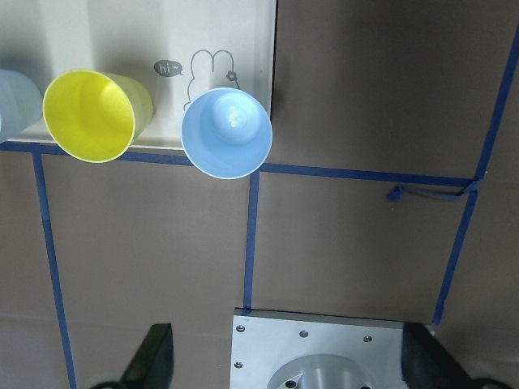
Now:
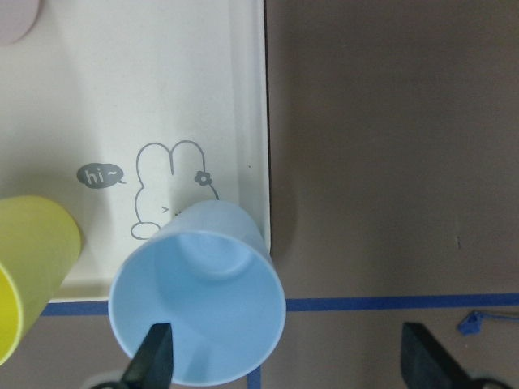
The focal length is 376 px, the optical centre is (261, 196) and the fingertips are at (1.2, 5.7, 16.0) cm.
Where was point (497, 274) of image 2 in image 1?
[415, 160]
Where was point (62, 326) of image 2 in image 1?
[134, 168]
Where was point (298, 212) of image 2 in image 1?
[289, 105]
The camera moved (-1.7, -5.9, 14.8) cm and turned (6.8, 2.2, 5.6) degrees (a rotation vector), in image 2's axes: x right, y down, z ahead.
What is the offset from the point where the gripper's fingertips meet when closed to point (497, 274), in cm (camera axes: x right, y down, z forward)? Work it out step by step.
Match in image 1: (415, 160)
Lens distortion: small
With the camera's turn undone = (415, 160) rotated by (-6.8, -2.2, -5.6) degrees = (395, 191)
Disparity in x = 395 - 497 = -102 px
Pixels from centre = 395 - 261 = 134 px
Depth = (focal length * move right - pixels from centre * move ahead) / disparity = (376 * (-1.7) - 134 * 14.8) / (-102) = (-639.2 - 1983.2) / (-102) = -2622.4 / (-102) = 25.7 cm
Right of the camera = (x - centre x) * depth / focal length = (497 - 261) * 25.7 / 376 = 16.1 cm
Down from the camera = (y - centre y) * depth / focal length = (274 - 196) * 25.7 / 376 = 5.3 cm
From the fingertips = (right, down, depth) - fingertips = (16.1, 5.3, 25.7) - (1.2, 5.7, 16.0) = (14.9, -0.4, 9.7) cm
Would the fingertips close on that exact spot? no
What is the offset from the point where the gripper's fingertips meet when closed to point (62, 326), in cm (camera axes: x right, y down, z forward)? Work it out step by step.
Match in image 1: (134, 168)
Lens distortion: small
With the camera's turn undone = (134, 168) rotated by (-6.8, -2.2, -5.6) degrees = (118, 226)
Disparity in y = 226 - 326 = -100 px
Pixels from centre = 226 - 196 = 30 px
Depth = (focal length * move down - pixels from centre * move ahead) / disparity = (376 * (-5.9) - 30 * 14.8) / (-100) = (-2218.4 - 444) / (-100) = -2662.4 / (-100) = 26.6 cm
Right of the camera = (x - centre x) * depth / focal length = (62 - 261) * 26.6 / 376 = -14.1 cm
Down from the camera = (y - centre y) * depth / focal length = (326 - 196) * 26.6 / 376 = 9.2 cm
From the fingertips = (right, down, depth) - fingertips = (-14.1, 9.2, 26.6) - (1.2, 5.7, 16.0) = (-15.3, 3.5, 10.6) cm
Would the fingertips close on that exact spot? no
